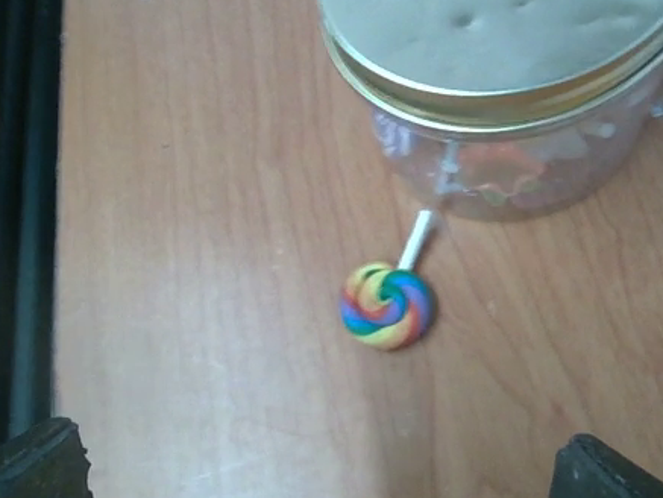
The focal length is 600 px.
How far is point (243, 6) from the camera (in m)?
0.232
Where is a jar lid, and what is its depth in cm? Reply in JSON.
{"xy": [496, 6], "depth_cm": 12.0}
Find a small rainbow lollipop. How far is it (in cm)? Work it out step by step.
Pixel: (386, 302)
Edge pixels: (348, 279), (422, 280)
Apparent span = √((422 - 348)² + (280 - 279)²) = 74 px
Real span ≈ 2.2 cm
Depth = focal length × real span / apparent span = 600 × 2.2 / 74 = 17.8 cm
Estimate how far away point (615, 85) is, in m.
0.117
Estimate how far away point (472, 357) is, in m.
0.163
